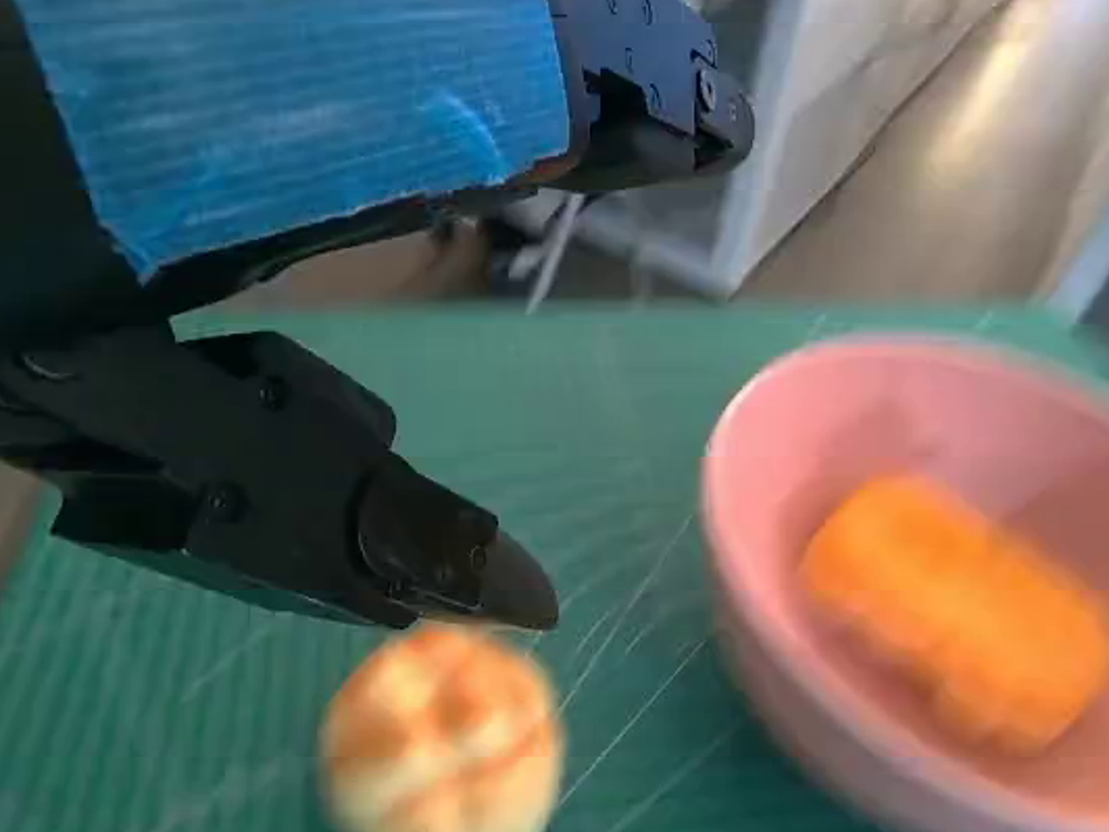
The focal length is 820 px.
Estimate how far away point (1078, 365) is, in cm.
50.4
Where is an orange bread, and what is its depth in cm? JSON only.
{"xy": [1005, 639], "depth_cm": 27.6}
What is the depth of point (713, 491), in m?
0.27
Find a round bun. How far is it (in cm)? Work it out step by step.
Location: (440, 743)
Opposite edges: (322, 757), (561, 757)
Span in pixels = 561 - 322 = 239 px
Physical span: about 7.1 cm
Distance from the camera = focal length * physical span / span in pixels = 820 * 7.1 / 239 = 24.4 cm
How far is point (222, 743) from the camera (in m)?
0.28
